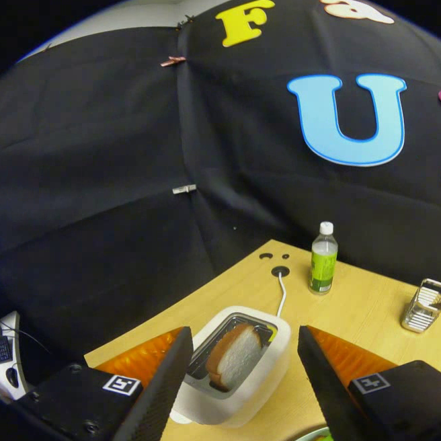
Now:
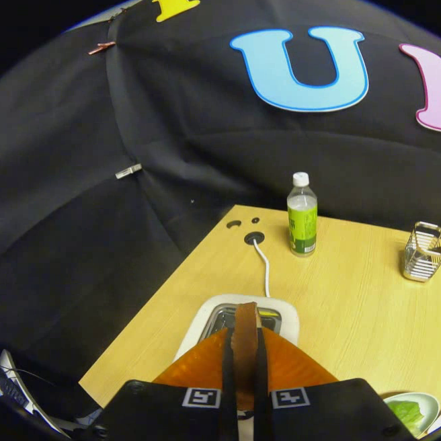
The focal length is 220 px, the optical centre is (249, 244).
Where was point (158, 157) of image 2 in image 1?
[212, 182]
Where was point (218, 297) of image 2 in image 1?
[234, 307]
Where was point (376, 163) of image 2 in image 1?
[400, 218]
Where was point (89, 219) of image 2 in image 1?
[139, 224]
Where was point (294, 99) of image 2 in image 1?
[336, 150]
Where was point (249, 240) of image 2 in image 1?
[275, 272]
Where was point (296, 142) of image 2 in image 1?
[334, 191]
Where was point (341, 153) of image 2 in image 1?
[370, 206]
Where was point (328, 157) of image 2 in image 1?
[357, 209]
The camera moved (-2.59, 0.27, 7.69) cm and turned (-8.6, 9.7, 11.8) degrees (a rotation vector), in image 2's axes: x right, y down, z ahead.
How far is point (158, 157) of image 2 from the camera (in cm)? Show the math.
Same point in image 1: (212, 182)
Lens distortion: too large to triangulate
Depth ≈ 67.1 cm
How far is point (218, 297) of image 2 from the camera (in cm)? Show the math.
Same point in image 1: (234, 307)
Lens distortion: too large to triangulate
Depth ≈ 25.2 cm
